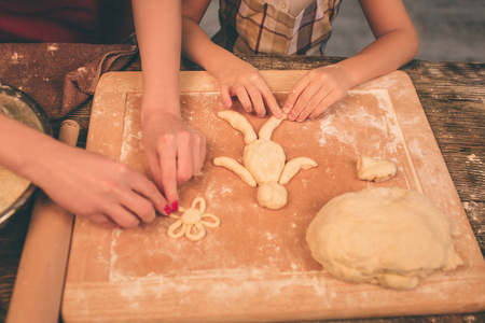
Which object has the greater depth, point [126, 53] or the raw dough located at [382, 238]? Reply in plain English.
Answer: Between point [126, 53] and the raw dough located at [382, 238], the greater distance from the camera belongs to point [126, 53].
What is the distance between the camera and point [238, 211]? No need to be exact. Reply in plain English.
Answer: The distance from the camera to point [238, 211] is 0.75m.
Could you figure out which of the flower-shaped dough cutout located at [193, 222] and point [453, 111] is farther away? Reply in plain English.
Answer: In terms of distance to the camera, between the flower-shaped dough cutout located at [193, 222] and point [453, 111] the larger belongs to point [453, 111].
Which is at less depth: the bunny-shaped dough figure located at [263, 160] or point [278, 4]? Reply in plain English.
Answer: Weighing the bunny-shaped dough figure located at [263, 160] against point [278, 4] for camera distance, the nearer is the bunny-shaped dough figure located at [263, 160].
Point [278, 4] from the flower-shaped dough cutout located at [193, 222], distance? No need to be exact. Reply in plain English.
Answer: The actual distance between point [278, 4] and the flower-shaped dough cutout located at [193, 222] is close to 0.48m.
